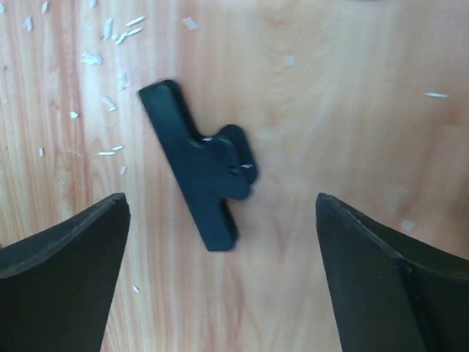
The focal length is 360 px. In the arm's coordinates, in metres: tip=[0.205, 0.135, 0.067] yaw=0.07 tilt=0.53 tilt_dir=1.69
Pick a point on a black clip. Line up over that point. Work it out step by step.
Black clip: pixel (204, 165)
Going straight down, the gripper lands at: (213, 170)
Error right in the picture ≈ -0.005 m
Error up in the picture ≈ 0.001 m
Picture right, in the arm's axes = (cos(yaw), sin(yaw)) = (cos(0.07), sin(0.07)) = (0.998, 0.070)
Picture up, in the arm's axes = (-sin(yaw), cos(yaw)) = (-0.070, 0.998)
Move = error right · picture right + error up · picture up = -0.005 · (0.998, 0.070) + 0.001 · (-0.070, 0.998) = (-0.005, 0.001) m
New position = tip + move = (0.205, 0.135) + (-0.005, 0.001) = (0.200, 0.136) m
Length of the move = √((-0.005)² + 0.001²) = 0.005 m
Lined up to begin with (within 0.02 m)? 0.005 < 0.02, so yes
